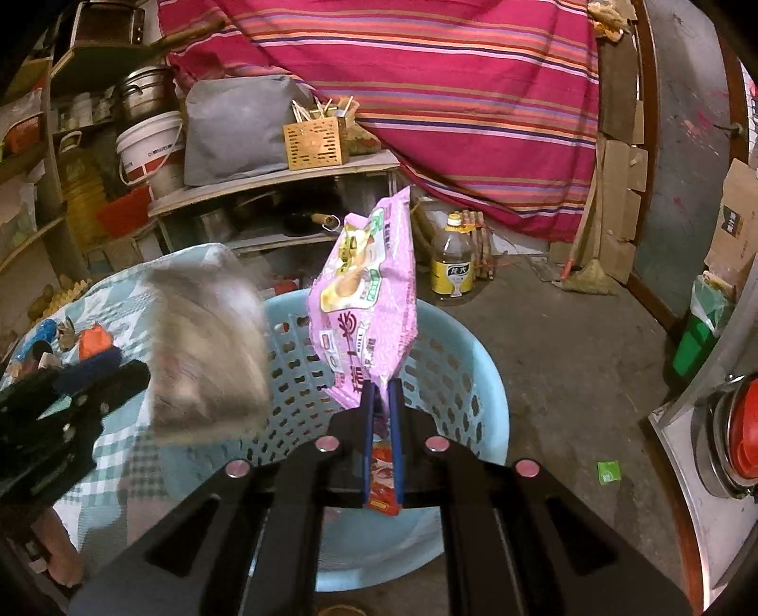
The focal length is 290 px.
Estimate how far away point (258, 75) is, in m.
0.72
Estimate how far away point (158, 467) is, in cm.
14.2
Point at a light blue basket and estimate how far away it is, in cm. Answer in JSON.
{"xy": [448, 375], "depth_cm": 24.5}
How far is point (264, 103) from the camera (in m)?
0.61
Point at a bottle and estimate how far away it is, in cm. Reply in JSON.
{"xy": [451, 259], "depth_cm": 100.5}
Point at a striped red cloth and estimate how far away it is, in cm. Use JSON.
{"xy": [480, 95], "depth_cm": 80.7}
